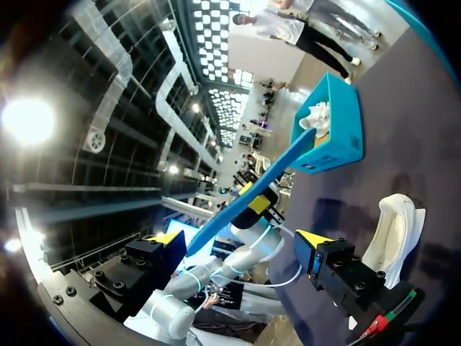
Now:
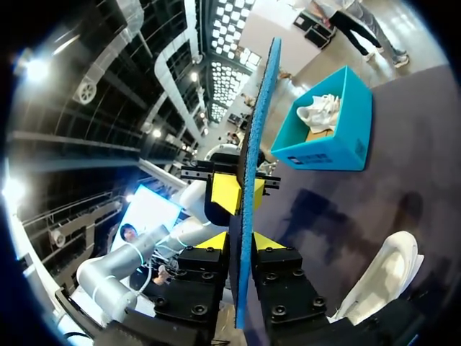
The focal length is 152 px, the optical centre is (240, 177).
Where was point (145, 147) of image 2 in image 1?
[164, 185]
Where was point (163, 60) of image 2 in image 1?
[162, 98]
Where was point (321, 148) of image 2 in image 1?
[324, 151]
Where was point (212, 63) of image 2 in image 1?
[210, 91]
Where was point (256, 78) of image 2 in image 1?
[255, 95]
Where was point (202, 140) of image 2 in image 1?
[218, 167]
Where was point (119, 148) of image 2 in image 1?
[140, 190]
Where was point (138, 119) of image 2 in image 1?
[152, 159]
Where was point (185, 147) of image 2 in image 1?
[204, 177]
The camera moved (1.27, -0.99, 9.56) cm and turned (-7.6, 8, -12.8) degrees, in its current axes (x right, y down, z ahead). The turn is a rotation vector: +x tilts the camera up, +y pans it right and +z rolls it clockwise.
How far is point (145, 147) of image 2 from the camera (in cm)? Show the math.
Match in image 1: (164, 185)
Lens distortion: too large to triangulate
Estimated depth ≈ 604.6 cm
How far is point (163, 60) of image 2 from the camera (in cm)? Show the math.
Match in image 1: (162, 98)
Lens distortion: too large to triangulate
Estimated depth ≈ 369.3 cm
